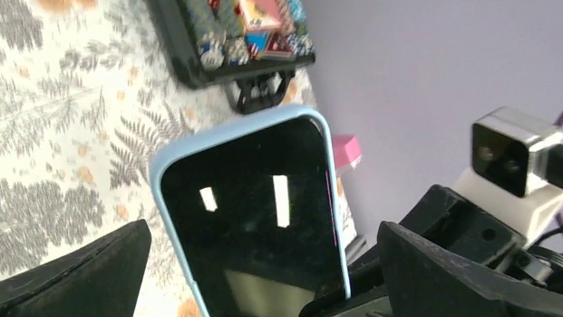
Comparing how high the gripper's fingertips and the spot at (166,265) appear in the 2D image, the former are higher.
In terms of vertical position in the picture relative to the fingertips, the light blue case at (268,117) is further up.
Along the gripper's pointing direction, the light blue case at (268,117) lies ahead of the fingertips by 3.4 cm.
